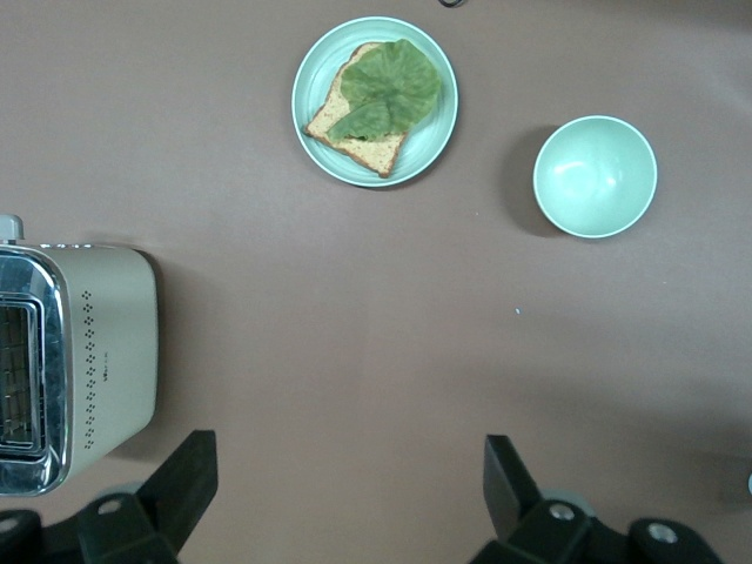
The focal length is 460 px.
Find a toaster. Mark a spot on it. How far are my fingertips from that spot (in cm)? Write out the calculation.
Where the fingertips would meet: at (351, 459), depth: about 16.4 cm
Toaster: at (76, 302), depth: about 45.0 cm
Ahead = object depth - fingertip depth = 45.0 - 16.4 = 28.6 cm
Right of the fingertips: about -29.1 cm
Down from the fingertips: about -4.7 cm
Distance = sqrt(ahead^2 + right^2 + down^2) = sqrt(28.6^2 + (-29.1)^2 + (-4.7)^2) = 41.1 cm
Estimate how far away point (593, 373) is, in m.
0.58
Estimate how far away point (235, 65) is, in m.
0.57
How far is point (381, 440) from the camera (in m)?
0.60
